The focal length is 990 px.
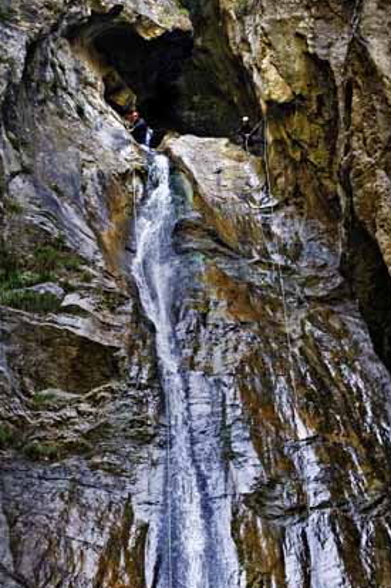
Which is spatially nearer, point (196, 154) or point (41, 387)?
point (41, 387)

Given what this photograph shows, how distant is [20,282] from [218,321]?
374cm

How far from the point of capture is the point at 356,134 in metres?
16.9

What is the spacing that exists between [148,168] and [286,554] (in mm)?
11474

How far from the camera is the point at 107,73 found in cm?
2814

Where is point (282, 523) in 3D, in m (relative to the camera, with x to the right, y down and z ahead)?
(1.34, 3.54, 15.19)

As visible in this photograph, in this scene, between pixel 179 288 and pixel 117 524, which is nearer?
pixel 117 524

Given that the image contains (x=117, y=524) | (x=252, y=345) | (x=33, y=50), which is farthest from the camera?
(x=33, y=50)

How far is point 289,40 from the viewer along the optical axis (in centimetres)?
2370

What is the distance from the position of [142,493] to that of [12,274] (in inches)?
196

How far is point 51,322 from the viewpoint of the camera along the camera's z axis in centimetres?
1715

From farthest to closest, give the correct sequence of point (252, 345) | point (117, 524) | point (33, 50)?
point (33, 50), point (252, 345), point (117, 524)

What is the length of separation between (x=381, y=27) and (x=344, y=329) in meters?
5.68

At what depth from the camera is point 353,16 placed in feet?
63.4

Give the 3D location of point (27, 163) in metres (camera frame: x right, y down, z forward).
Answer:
(-3.44, -2.67, 20.53)

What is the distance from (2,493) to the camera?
1453 centimetres

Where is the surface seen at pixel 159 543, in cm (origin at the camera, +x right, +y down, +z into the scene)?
(-54, 375, 1482)

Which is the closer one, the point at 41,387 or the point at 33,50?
the point at 41,387

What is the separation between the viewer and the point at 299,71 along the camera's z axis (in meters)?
23.1

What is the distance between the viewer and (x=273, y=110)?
23379 millimetres

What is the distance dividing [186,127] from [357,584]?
1926 centimetres

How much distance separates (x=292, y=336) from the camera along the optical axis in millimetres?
18762

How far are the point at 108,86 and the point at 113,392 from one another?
536 inches
